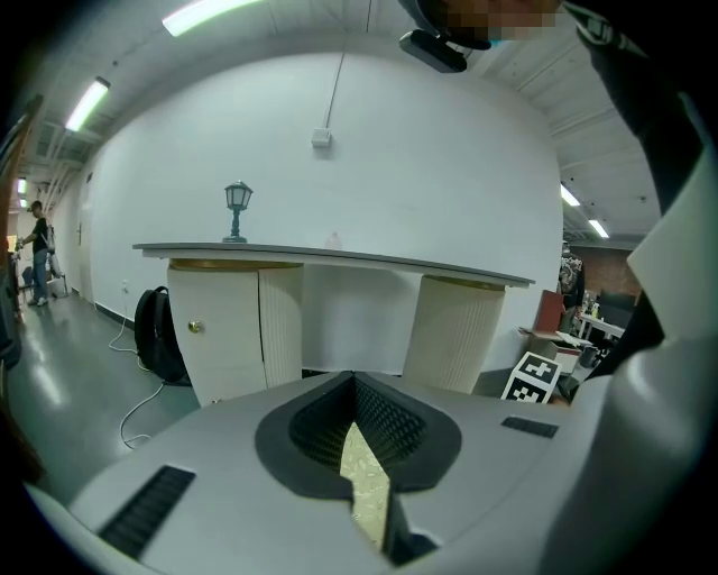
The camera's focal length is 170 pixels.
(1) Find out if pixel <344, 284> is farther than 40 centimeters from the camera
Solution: yep
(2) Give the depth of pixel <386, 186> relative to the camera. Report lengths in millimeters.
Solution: 764 millimeters
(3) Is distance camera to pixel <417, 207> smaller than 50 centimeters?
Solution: nope
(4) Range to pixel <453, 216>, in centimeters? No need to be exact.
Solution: 80 centimeters
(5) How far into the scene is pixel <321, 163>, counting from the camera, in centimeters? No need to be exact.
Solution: 73 centimeters
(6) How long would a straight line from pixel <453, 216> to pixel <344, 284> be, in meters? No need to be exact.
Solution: 0.70 meters
